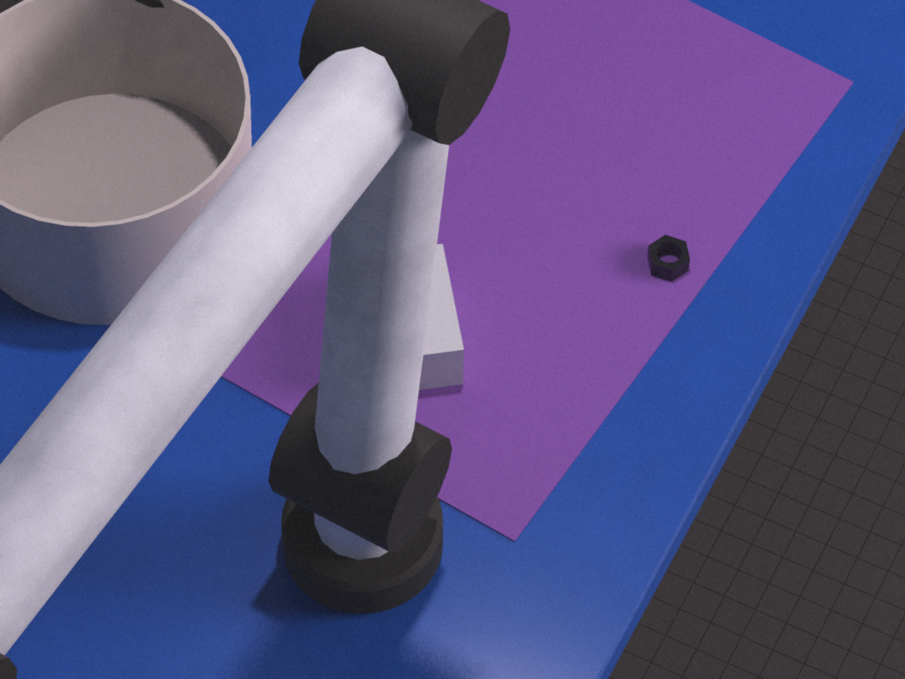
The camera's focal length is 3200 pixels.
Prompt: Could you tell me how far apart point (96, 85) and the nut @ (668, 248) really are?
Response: About 0.41 m.

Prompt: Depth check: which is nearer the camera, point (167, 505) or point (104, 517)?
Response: Point (104, 517).

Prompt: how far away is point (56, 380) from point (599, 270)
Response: About 0.37 m.

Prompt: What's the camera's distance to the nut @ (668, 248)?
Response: About 2.15 m.

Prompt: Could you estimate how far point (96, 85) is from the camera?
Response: About 2.21 m.

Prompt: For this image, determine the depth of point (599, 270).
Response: About 2.15 m.

